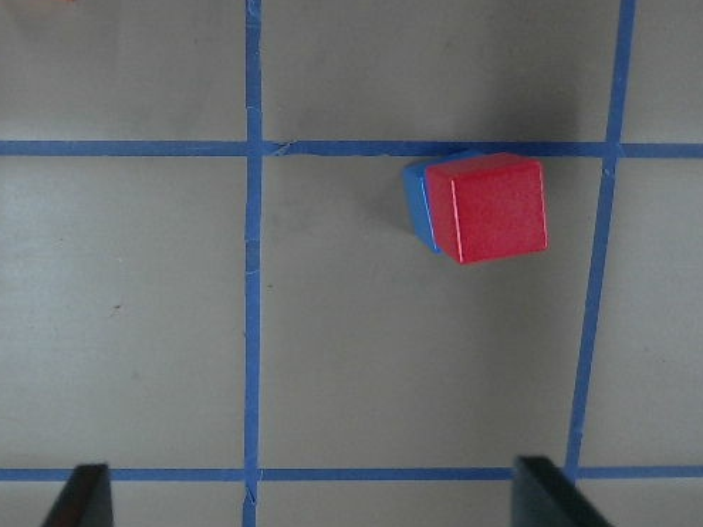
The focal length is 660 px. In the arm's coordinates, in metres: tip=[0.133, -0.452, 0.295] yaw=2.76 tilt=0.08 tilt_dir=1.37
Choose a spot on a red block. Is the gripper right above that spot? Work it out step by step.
Red block: pixel (487, 202)
Spot straight below the gripper: (270, 239)
Gap right in the image: about 0.122 m
Gap up in the image: about 0.034 m
Image right, in the arm's axes = (cos(yaw), sin(yaw)) = (cos(2.76), sin(2.76)) = (-0.928, 0.372)
Image up, in the arm's axes = (-sin(yaw), cos(yaw)) = (-0.372, -0.928)
Move = gap right * image right + gap up * image up = 0.122 * (-0.928, 0.372) + 0.034 * (-0.372, -0.928) = (-0.126, 0.014) m
Goal = tip + move = (0.133, -0.452) + (-0.126, 0.014) = (0.007, -0.438) m
Distance to move = sqrt((-0.126)^2 + 0.014^2) = 0.127 m
Lined up (within 0.02 m)? 0.127 >= 0.02, so no
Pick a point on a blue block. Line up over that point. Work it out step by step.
Blue block: pixel (415, 174)
Spot straight below the gripper: (270, 239)
Gap right in the image: about 0.095 m
Gap up in the image: about 0.046 m
Image right, in the arm's axes = (cos(yaw), sin(yaw)) = (cos(2.76), sin(2.76)) = (-0.928, 0.372)
Image up, in the arm's axes = (-sin(yaw), cos(yaw)) = (-0.372, -0.928)
Move = gap right * image right + gap up * image up = 0.095 * (-0.928, 0.372) + 0.046 * (-0.372, -0.928) = (-0.105, -0.007) m
Goal = tip + move = (0.133, -0.452) + (-0.105, -0.007) = (0.028, -0.459) m
Distance to move = sqrt((-0.105)^2 + (-0.007)^2) = 0.105 m
Lined up to begin with (within 0.02 m)? 0.105 >= 0.02, so no
